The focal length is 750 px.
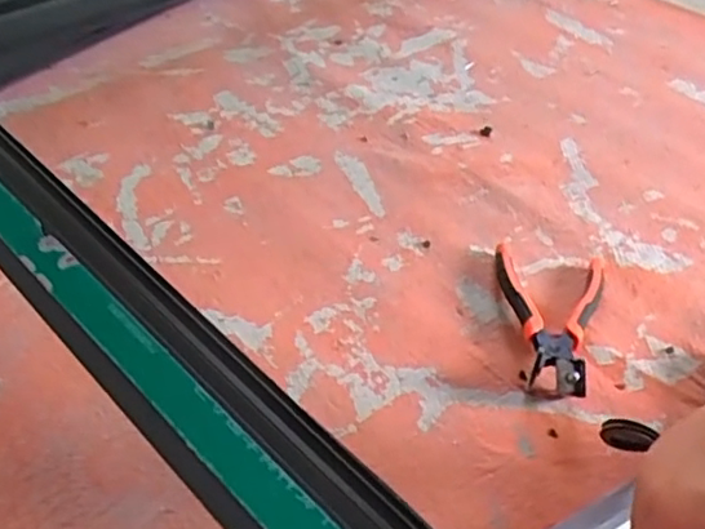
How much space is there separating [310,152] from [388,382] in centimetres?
32.0

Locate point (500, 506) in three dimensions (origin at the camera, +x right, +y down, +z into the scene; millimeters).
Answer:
(99, 161, 501)

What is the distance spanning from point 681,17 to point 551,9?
0.585ft

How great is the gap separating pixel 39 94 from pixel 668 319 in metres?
0.717

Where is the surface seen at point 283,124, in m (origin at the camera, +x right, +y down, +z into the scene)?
(-0.078, -0.158, 0.848)

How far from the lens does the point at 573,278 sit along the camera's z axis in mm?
675

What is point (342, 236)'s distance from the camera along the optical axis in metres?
0.701

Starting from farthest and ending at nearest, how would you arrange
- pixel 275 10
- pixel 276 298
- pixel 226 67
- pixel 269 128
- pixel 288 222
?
pixel 275 10
pixel 226 67
pixel 269 128
pixel 288 222
pixel 276 298

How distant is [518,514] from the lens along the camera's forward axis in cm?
49.6

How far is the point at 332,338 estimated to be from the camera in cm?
60.8

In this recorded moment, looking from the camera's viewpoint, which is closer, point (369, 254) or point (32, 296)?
point (32, 296)

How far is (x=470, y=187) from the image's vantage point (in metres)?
0.758

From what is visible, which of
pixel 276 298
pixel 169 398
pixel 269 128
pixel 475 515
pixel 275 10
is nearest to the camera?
pixel 169 398

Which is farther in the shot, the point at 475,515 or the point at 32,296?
the point at 475,515

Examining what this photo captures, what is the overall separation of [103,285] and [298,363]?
233 millimetres

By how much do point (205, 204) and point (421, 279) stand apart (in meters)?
0.225

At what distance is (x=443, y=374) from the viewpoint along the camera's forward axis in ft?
1.919

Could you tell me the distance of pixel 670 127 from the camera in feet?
2.862

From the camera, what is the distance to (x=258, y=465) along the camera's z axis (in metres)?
0.310

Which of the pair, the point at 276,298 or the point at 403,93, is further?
the point at 403,93

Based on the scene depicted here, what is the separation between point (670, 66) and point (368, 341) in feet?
2.038

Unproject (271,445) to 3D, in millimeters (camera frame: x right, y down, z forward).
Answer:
(-34, 77, 317)

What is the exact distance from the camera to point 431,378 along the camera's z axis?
1.906 feet
